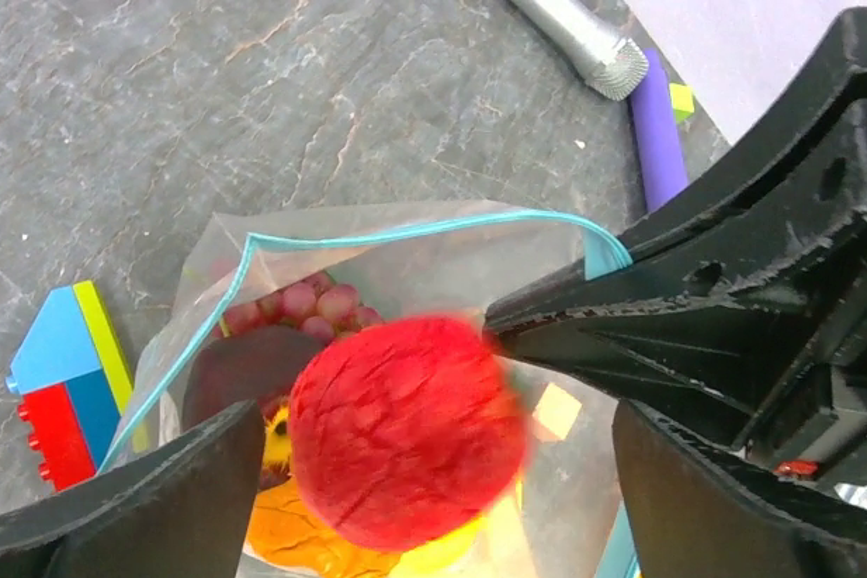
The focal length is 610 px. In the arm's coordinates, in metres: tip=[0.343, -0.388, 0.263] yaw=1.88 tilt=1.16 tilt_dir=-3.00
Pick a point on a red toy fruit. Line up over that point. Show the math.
Red toy fruit: at (405, 414)
Spot straight below the gripper: (430, 417)
Offset right in the image ≈ -0.006 m
Offset up in the image ≈ 0.001 m
Image right, in the arm's axes = (cos(yaw), sin(yaw)) = (cos(1.88), sin(1.88)) = (-0.304, 0.953)
Image up, in the arm's axes = (-sin(yaw), cos(yaw)) = (-0.953, -0.304)
Move = offset right · image right + offset up · image up = -0.006 · (-0.304, 0.953) + 0.001 · (-0.953, -0.304) = (0.001, -0.006) m
Target = tip + move = (0.343, -0.388) + (0.001, -0.006) = (0.344, -0.394) m
Length of the move = √(0.001² + (-0.006)²) = 0.006 m
Lined up to begin with (within 0.02 m)? 0.006 < 0.02, so yes
